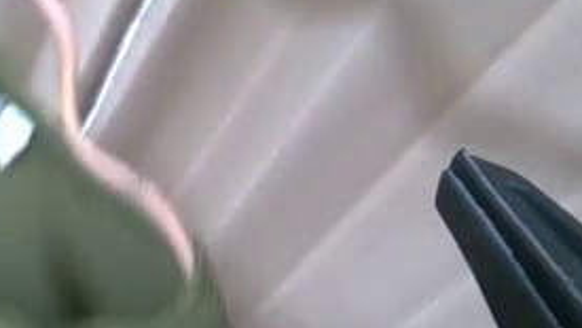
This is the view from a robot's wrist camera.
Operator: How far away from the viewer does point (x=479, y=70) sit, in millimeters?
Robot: 521
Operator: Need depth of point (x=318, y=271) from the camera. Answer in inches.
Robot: 26.5
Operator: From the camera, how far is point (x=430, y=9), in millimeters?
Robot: 511
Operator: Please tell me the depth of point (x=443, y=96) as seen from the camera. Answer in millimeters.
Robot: 539
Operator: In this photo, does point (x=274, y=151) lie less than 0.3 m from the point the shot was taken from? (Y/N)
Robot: N
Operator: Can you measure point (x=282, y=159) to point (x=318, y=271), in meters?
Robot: 0.119
